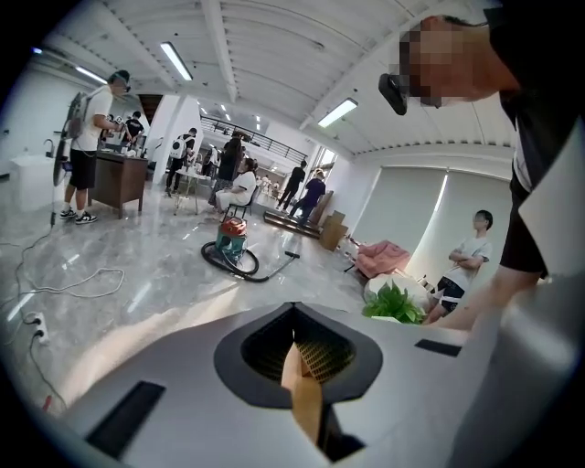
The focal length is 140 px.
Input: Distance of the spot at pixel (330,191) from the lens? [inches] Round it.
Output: Roughly 172 in.
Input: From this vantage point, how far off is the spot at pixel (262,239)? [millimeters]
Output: Roughly 2390 mm.
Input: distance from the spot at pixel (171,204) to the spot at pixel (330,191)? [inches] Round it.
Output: Roughly 170 in.
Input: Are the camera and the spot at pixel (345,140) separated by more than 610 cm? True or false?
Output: False.
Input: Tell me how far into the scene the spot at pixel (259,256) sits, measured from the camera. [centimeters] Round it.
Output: Roughly 178 cm.
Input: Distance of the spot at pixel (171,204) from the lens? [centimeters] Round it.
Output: Roughly 208 cm.
